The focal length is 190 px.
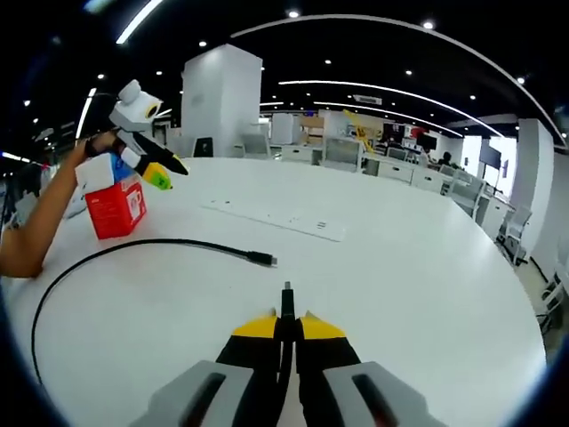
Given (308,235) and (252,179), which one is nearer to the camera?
(308,235)

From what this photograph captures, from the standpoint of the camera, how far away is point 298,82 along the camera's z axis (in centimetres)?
388.7

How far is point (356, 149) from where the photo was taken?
5.920ft

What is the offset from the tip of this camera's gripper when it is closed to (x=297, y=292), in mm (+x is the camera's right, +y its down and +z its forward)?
(-1, 11, 49)

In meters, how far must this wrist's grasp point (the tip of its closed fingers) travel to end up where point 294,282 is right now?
0.061

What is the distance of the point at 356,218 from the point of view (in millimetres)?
337

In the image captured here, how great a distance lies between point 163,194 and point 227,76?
2873 mm

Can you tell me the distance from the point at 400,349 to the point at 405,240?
8.17 inches

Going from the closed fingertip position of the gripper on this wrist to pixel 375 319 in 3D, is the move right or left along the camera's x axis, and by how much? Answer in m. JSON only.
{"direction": "right", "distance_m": 0.071}

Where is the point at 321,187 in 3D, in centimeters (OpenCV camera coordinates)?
(9.6, -10.5, 50.8)

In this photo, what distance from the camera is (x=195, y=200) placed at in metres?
0.380

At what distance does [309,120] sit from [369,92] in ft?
9.777

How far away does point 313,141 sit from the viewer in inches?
98.04

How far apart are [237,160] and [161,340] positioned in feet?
2.942

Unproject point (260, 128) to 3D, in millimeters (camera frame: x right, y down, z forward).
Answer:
(-321, -1204, 2110)

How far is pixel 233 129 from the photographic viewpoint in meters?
2.625

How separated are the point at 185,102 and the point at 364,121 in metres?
4.152

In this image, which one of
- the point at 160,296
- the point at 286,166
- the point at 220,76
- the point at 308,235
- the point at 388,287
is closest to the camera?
the point at 160,296

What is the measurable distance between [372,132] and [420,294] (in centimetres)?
478.8

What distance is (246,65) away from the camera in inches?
91.25

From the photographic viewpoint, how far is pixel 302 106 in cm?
443.7

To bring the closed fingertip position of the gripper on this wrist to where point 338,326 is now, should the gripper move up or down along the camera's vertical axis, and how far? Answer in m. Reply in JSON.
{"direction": "down", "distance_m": 0.032}

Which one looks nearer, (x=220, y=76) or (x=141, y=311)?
(x=141, y=311)

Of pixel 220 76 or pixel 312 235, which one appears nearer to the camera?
pixel 312 235

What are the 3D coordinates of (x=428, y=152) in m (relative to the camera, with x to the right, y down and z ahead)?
(3.484, -1.777, 3.373)

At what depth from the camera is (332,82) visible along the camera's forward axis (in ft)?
11.651

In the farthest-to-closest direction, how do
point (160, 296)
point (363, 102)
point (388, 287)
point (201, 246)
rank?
point (363, 102) → point (201, 246) → point (388, 287) → point (160, 296)
